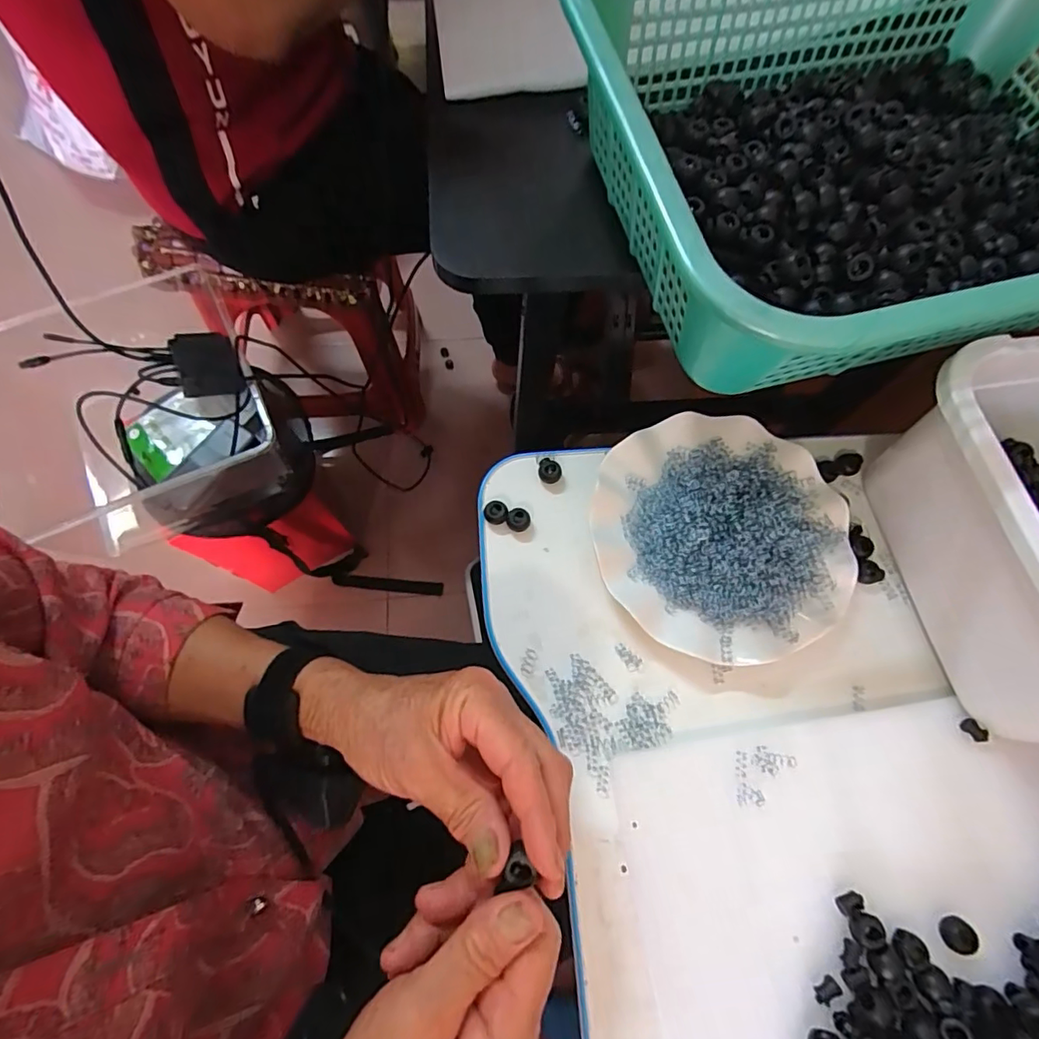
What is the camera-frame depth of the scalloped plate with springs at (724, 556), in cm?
37.5
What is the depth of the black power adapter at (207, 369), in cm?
74.9
